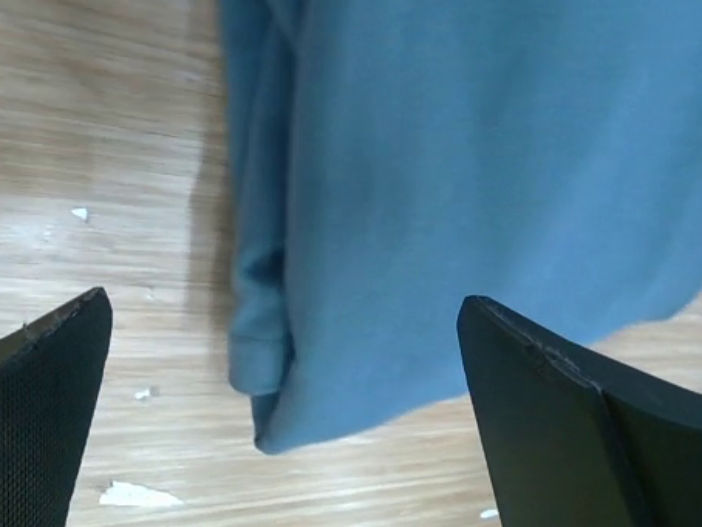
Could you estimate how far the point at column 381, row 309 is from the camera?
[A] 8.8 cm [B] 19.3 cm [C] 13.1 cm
[B]
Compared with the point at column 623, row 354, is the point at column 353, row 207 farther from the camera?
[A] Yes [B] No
[B]
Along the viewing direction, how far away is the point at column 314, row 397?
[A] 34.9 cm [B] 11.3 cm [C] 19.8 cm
[C]
